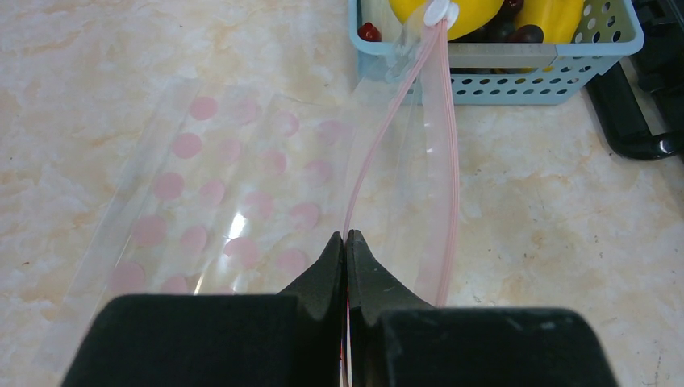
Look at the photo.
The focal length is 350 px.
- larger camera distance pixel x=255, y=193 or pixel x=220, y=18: pixel x=220, y=18
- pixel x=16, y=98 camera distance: 32.7 cm
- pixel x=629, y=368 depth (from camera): 24.7 cm
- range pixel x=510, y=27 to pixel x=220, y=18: 28.2 cm
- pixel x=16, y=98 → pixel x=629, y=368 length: 56.4 cm
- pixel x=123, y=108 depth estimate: 32.3 cm
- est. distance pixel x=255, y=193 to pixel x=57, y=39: 27.6 cm
